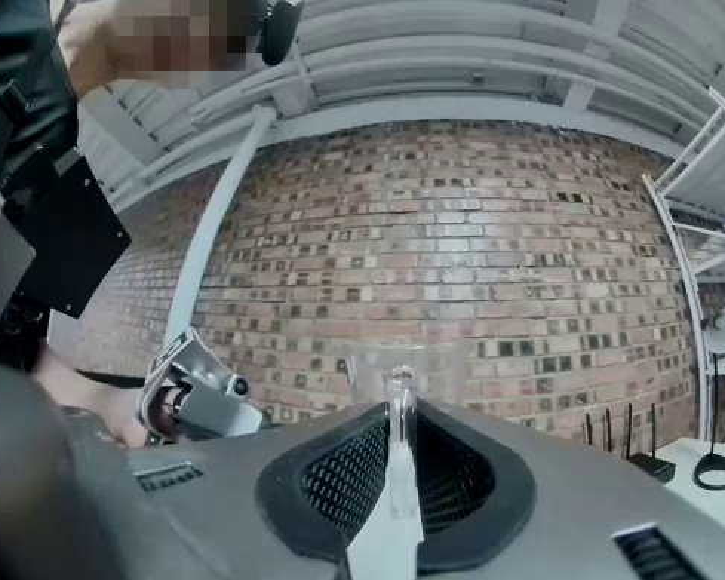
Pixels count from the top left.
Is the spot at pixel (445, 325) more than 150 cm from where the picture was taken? No.
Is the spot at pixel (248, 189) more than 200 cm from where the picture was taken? No.
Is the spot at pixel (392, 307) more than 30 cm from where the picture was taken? Yes.
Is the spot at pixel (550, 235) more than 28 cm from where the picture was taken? Yes.
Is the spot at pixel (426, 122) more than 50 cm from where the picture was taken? Yes.
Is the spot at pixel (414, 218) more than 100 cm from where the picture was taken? No.
